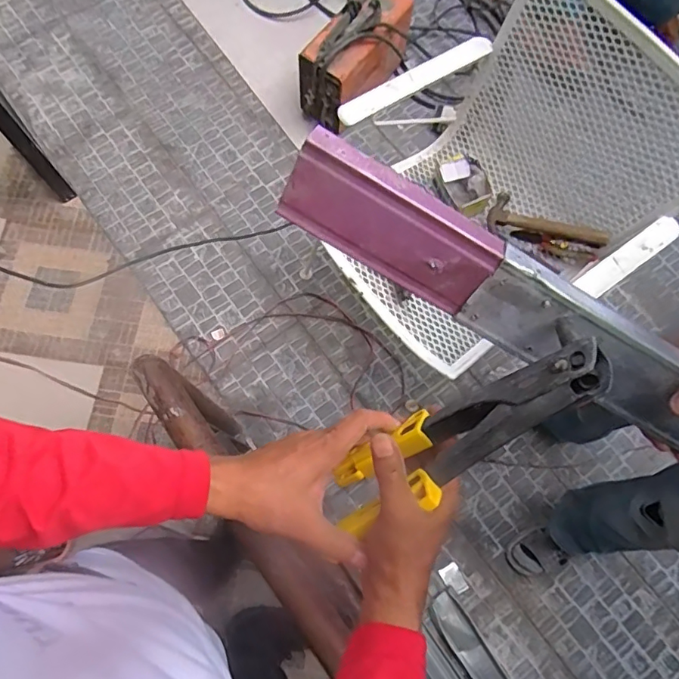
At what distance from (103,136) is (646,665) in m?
2.264

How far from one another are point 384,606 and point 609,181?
3.472 feet

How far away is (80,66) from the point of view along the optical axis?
1.882 metres

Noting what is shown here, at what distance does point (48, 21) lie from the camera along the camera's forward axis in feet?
6.643

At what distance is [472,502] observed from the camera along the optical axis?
1448 millimetres

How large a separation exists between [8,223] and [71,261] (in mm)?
242

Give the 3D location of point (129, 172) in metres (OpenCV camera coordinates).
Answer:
(-0.704, -0.562, 1.715)

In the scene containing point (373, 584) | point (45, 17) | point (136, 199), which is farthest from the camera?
point (45, 17)

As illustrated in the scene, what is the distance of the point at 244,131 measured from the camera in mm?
1761

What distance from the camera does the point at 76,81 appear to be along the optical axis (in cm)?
181.8

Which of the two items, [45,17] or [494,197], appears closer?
[494,197]

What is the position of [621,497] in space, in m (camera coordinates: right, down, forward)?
(0.562, 0.314, 1.020)

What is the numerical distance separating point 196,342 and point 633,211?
1172 mm

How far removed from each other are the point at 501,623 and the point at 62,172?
187.7 centimetres

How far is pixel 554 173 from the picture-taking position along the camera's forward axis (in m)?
1.189

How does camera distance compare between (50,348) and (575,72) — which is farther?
(50,348)

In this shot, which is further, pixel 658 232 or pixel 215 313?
pixel 215 313

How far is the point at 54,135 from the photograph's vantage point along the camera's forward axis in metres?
1.758

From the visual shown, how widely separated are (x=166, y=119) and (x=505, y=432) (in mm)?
1811

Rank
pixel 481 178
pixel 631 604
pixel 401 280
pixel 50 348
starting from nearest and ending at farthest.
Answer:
1. pixel 401 280
2. pixel 481 178
3. pixel 631 604
4. pixel 50 348

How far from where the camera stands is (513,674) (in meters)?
1.295

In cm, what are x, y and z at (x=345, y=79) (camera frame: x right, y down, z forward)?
(1.9, -77.6, 152.3)

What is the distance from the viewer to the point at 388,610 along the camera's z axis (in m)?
0.352
